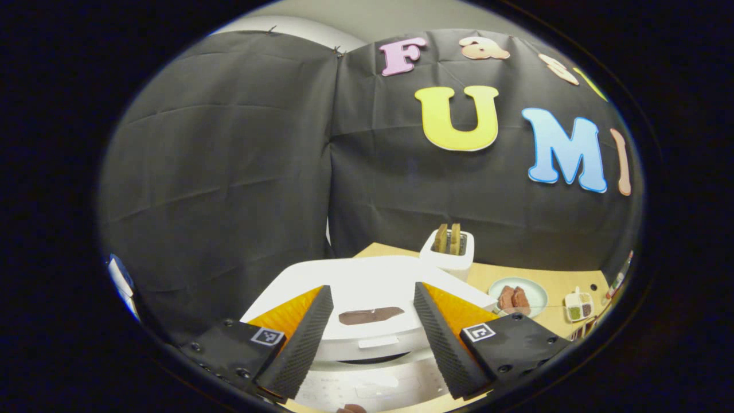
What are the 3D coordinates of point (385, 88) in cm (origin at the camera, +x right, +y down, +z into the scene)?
(7.9, -64.5, 68.2)

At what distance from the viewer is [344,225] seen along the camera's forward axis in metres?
0.975

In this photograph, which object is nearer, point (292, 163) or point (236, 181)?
point (236, 181)

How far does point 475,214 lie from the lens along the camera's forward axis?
0.590 metres

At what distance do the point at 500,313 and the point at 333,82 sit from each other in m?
1.371

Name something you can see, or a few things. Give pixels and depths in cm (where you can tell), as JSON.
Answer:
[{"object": "pale plate", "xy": [536, 292]}, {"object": "small divided dish", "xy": [579, 305]}, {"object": "white rice cooker", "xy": [367, 298]}, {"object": "white toaster", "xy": [447, 259], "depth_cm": 37.7}, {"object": "wooden bench", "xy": [567, 280]}]

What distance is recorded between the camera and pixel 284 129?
2.290 ft

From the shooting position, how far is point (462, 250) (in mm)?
434

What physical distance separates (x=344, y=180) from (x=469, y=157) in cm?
59.6

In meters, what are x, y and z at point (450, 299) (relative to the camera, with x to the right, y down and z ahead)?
(0.062, 0.077, 0.113)

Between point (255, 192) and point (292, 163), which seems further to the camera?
point (292, 163)

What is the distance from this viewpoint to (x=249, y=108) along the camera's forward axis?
541 mm

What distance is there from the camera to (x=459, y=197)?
613 mm

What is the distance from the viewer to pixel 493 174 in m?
0.515

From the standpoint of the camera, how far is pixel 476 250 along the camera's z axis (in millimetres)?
621

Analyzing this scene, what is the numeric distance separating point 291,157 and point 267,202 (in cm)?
25.5

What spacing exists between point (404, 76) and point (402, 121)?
0.288 meters

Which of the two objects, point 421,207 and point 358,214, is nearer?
point 421,207
